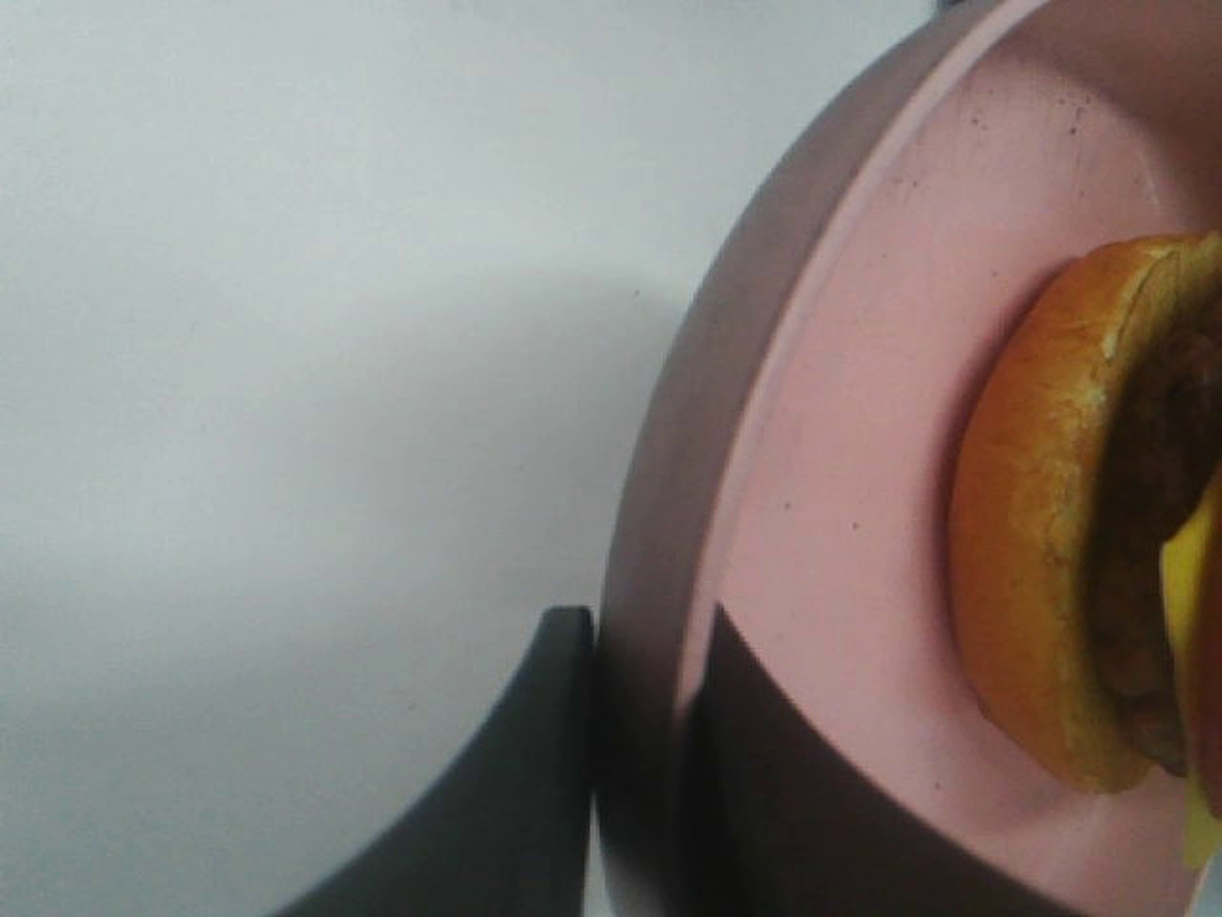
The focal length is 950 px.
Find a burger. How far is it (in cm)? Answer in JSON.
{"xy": [1070, 554], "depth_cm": 14.6}
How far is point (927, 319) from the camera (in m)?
0.15
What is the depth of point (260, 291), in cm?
22.6
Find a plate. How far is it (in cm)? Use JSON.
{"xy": [841, 440], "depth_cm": 14.5}
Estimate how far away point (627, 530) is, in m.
0.10
